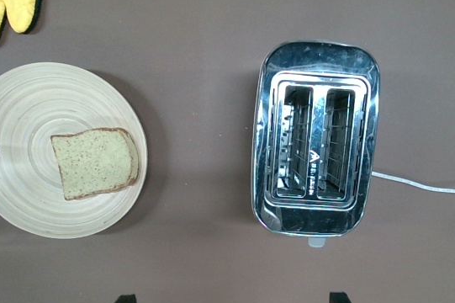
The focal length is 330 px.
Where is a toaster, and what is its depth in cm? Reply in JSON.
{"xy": [316, 157], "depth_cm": 41.6}
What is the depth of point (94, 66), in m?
0.57
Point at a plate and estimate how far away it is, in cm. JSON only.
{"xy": [34, 205], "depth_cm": 58.7}
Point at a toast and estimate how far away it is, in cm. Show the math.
Pixel: (94, 163)
Endpoints: (91, 130), (104, 192)
Size in pixels = sqrt((104 - 91)^2 + (192 - 130)^2) = 63 px
True size ≈ 11.1 cm
Distance = focal length * true size / size in pixels = 330 * 11.1 / 63 = 58.1 cm
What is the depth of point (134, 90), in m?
0.58
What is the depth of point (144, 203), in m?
0.61
